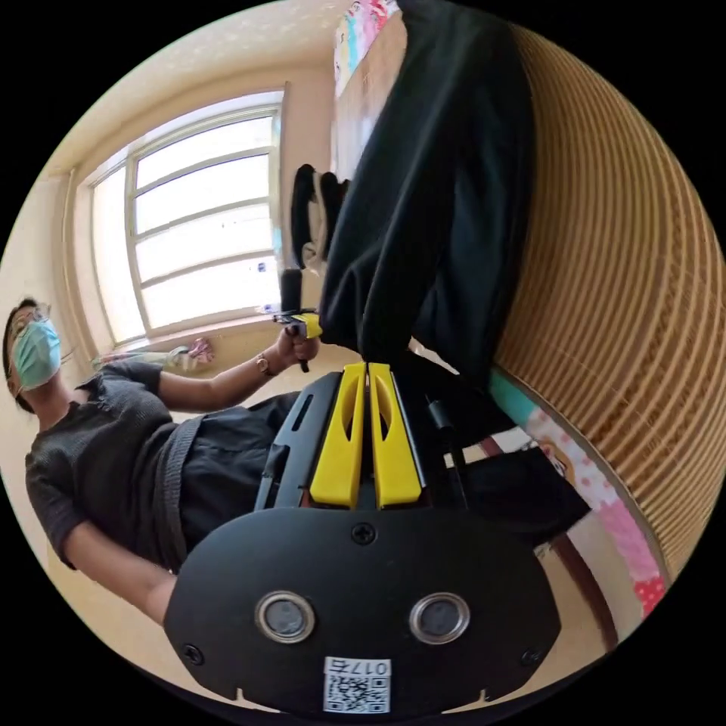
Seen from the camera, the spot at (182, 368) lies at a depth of 1.27 metres.
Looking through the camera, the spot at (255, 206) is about 1.13 metres away.
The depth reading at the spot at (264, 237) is 1.28 metres.
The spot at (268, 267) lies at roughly 1.40 metres from the camera.
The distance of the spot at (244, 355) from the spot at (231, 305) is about 0.42 metres.
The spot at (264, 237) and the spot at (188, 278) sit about 0.70 metres from each other.
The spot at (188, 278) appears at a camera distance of 1.25 metres.
